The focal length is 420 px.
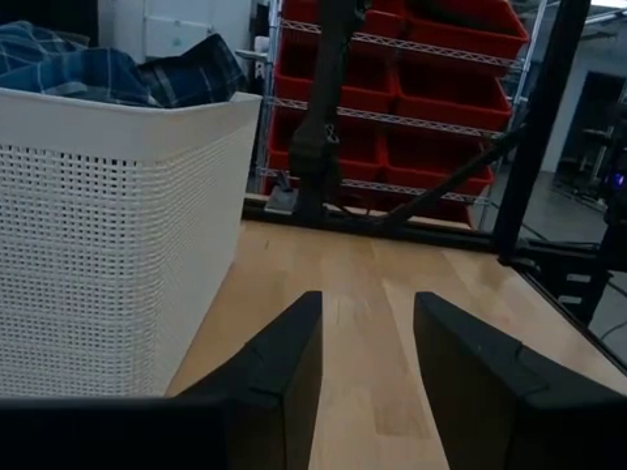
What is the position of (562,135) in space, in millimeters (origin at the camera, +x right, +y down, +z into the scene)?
(2948, -1185, 4843)

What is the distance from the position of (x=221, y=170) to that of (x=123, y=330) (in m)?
0.176

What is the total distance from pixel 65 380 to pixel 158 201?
0.424 feet

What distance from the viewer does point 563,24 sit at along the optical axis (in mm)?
632

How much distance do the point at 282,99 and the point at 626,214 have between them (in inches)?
65.87

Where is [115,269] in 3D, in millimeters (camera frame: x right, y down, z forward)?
(-105, 19, 231)

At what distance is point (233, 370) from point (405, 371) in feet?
1.197

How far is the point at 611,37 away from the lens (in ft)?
14.926

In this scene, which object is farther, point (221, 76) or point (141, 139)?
point (221, 76)

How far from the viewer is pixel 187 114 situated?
0.234 meters

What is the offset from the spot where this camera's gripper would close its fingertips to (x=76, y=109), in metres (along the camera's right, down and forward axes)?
(-0.124, -0.078, 0.089)

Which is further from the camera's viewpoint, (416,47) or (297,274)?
(416,47)

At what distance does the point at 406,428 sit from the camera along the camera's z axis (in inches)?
12.94

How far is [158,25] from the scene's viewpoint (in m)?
4.312

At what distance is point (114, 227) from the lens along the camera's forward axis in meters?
0.223

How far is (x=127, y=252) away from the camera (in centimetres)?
22.8

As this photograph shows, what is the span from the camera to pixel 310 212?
0.767 meters

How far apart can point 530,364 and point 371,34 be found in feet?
6.878

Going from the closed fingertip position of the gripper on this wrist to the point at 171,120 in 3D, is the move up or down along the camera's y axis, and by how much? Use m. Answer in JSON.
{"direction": "up", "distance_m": 0.077}

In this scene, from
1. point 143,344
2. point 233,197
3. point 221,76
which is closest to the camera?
point 143,344

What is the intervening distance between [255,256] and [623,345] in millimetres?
2500

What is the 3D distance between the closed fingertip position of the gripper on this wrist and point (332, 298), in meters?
0.421

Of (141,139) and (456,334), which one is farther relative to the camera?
(141,139)

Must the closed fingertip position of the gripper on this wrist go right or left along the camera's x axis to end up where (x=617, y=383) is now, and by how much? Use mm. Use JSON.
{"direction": "right", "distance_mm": 305}

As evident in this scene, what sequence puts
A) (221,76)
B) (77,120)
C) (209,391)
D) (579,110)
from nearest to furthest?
(209,391) < (77,120) < (221,76) < (579,110)

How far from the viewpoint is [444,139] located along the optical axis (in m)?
2.265

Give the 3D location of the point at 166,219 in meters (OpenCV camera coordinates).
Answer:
(-0.082, -0.008, 0.241)
